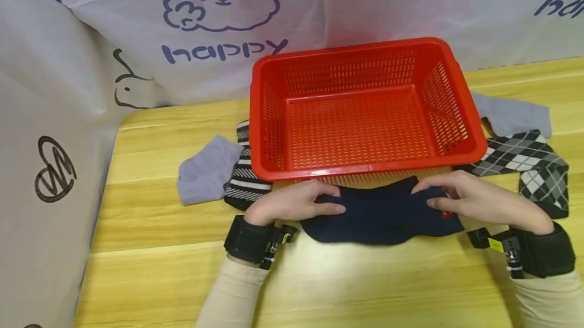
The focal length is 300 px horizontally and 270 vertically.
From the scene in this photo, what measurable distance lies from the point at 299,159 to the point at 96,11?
38.6 centimetres

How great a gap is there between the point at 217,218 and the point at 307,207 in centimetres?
19.7

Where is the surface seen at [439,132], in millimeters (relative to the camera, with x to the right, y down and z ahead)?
(261, -62, 503)

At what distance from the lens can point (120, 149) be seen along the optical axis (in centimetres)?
62.6

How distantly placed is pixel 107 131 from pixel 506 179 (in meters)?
0.769

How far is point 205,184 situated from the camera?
22.01 inches

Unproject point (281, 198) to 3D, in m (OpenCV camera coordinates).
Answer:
(-0.014, 0.052, 0.409)

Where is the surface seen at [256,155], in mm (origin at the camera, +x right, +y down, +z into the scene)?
(-54, -15, 462)

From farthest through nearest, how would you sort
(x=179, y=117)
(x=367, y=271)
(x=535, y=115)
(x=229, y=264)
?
(x=179, y=117) > (x=535, y=115) > (x=367, y=271) > (x=229, y=264)

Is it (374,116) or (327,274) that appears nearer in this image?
(327,274)

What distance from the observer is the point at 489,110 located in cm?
53.8

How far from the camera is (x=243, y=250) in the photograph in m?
0.392

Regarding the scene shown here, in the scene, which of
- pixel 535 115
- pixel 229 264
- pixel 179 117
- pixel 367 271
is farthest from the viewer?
pixel 179 117

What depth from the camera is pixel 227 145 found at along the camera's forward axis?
592 mm

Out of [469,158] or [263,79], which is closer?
[469,158]

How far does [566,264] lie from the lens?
1.043 ft

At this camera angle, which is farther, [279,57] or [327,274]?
[279,57]

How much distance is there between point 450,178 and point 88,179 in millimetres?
599

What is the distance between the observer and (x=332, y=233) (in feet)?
1.603

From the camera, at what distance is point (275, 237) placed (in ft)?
1.404

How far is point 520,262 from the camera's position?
0.348m

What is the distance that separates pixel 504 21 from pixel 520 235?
1.252 feet

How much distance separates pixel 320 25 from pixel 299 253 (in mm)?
414
